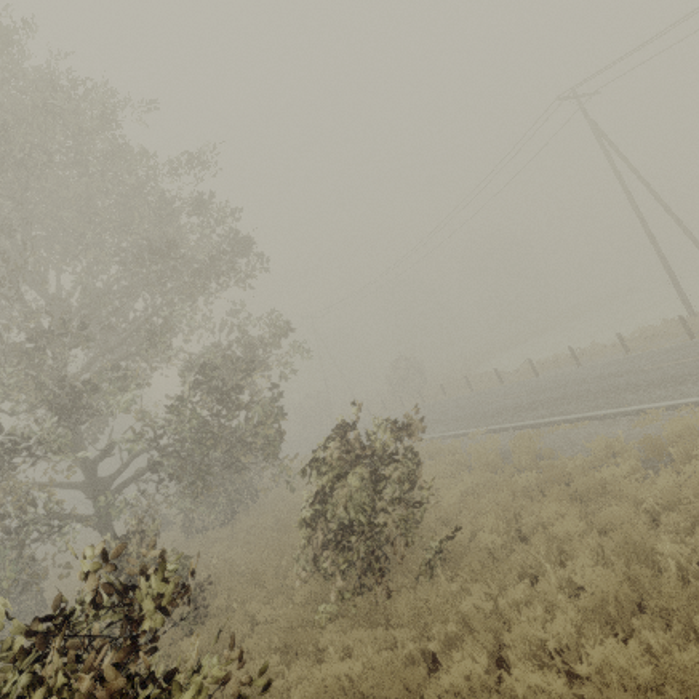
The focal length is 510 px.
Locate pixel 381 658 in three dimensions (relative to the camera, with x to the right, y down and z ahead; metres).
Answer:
(0.34, 3.83, 7.04)

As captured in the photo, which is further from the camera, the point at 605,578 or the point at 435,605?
the point at 435,605

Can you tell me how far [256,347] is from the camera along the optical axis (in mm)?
19045

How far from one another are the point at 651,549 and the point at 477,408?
1580cm

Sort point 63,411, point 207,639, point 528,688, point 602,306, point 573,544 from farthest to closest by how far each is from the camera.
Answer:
point 602,306
point 63,411
point 207,639
point 573,544
point 528,688

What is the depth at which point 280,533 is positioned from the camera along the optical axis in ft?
53.0

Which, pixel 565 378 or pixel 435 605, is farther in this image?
pixel 565 378

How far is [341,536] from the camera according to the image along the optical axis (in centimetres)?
964

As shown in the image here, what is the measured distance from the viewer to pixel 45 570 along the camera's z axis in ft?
38.8

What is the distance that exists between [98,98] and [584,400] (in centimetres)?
1750

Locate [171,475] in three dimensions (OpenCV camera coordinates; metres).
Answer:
(-4.94, 3.40, 14.08)

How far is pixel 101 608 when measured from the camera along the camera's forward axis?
4.72 m

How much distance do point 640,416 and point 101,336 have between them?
58.6 feet

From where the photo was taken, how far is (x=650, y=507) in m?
8.92

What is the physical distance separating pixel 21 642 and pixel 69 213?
1621 cm

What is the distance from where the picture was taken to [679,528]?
8.02 m

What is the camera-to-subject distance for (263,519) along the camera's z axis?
59.1 feet

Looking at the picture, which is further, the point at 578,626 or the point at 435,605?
the point at 435,605

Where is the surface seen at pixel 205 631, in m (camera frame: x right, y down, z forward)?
(-2.97, 5.59, 10.77)

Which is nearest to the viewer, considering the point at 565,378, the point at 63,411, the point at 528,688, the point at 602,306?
the point at 528,688

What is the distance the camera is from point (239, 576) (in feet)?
46.2
